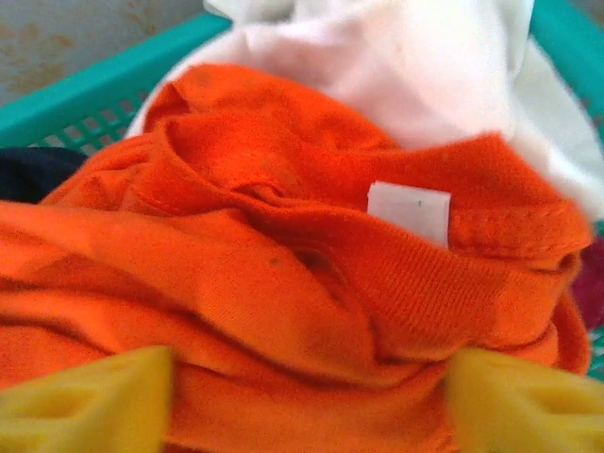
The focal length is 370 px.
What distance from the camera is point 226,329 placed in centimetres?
8.7

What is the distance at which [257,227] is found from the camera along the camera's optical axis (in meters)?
0.103

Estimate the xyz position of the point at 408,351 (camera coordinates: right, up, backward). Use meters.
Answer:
(0.025, -0.031, -0.089)

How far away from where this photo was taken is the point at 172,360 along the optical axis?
93 mm

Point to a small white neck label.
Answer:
[408, 210]

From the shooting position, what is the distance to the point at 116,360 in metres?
0.081

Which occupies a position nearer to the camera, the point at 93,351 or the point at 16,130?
the point at 93,351

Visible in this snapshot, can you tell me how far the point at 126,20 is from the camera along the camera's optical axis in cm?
21.0

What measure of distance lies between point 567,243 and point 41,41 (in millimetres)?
256

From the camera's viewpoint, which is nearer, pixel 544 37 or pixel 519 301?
pixel 519 301

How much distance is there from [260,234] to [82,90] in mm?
140

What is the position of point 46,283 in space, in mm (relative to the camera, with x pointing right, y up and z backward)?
(-73, -17, -102)

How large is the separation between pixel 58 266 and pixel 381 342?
89 millimetres

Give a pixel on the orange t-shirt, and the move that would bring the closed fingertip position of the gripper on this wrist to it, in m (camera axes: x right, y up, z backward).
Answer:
(284, 284), offset (-0.005, 0.021, 0.005)

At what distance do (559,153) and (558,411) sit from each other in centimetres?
11.8

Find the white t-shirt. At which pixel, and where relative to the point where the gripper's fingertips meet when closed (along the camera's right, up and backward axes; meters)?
(396,66), offset (0.030, 0.088, -0.029)

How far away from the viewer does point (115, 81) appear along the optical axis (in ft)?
0.590

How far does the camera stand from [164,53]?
0.600ft

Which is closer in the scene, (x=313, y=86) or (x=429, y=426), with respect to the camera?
(x=429, y=426)

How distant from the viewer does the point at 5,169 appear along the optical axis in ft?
0.484
